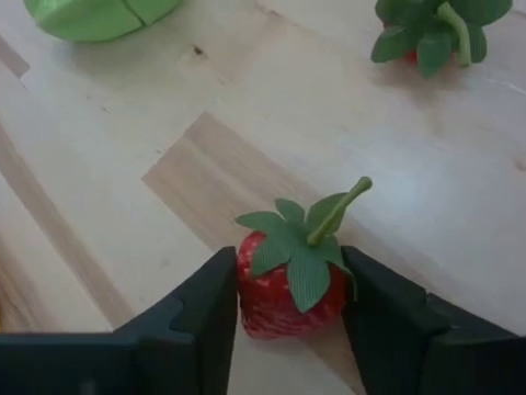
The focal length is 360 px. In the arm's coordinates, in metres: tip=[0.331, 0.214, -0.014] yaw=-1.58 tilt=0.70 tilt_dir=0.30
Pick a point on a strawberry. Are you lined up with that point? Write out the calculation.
Strawberry: pixel (285, 289)
Spot straight below the gripper: (289, 260)
Error right in the picture ≈ 0.001 m
Error up in the picture ≈ -0.010 m
Picture right, in the arm's axes = (cos(yaw), sin(yaw)) = (cos(-1.58), sin(-1.58)) = (-0.009, -1.000)
Picture up, in the arm's axes = (-sin(yaw), cos(yaw)) = (1.000, -0.009)
Move = error right × picture right + error up × picture up = 0.001 × (-0.009, -1.000) + (-0.010) × (1.000, -0.009) = (-0.010, -0.001) m
Goal = tip + move = (0.331, 0.214) + (-0.010, -0.001) = (0.321, 0.213) m
Length of the move = √((-0.010)² + (-0.001)²) = 0.010 m
Lined up (within 0.02 m)? 0.010 < 0.02, so yes
